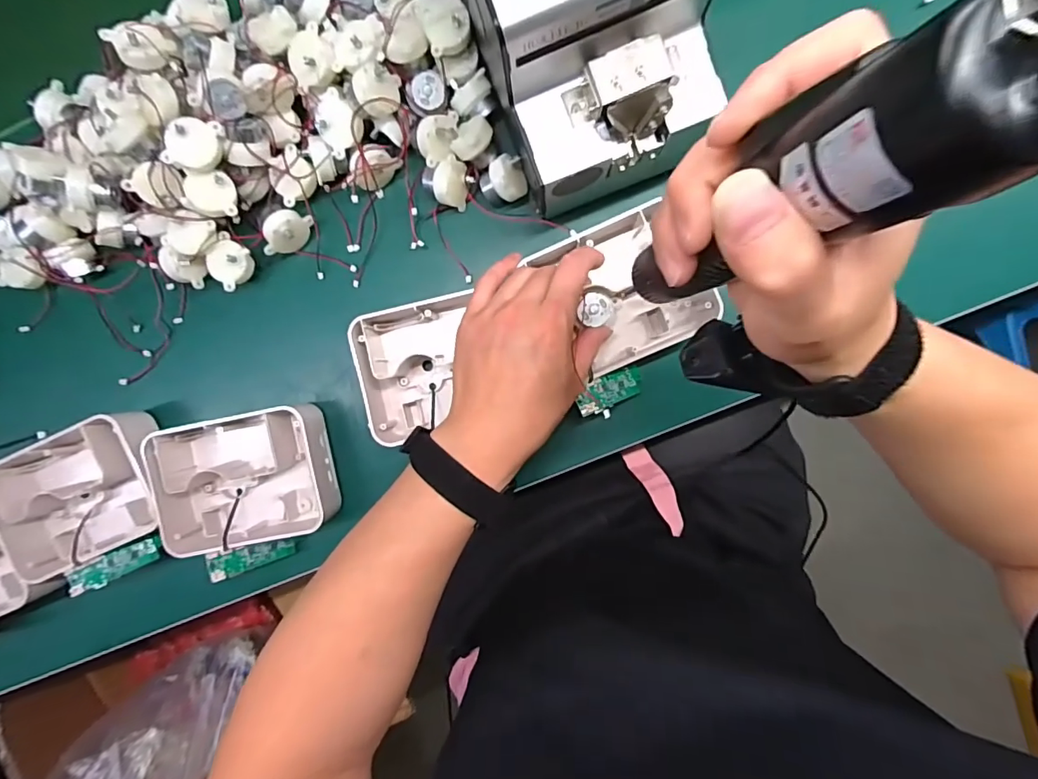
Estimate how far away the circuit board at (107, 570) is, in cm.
40.1
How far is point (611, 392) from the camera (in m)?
0.368
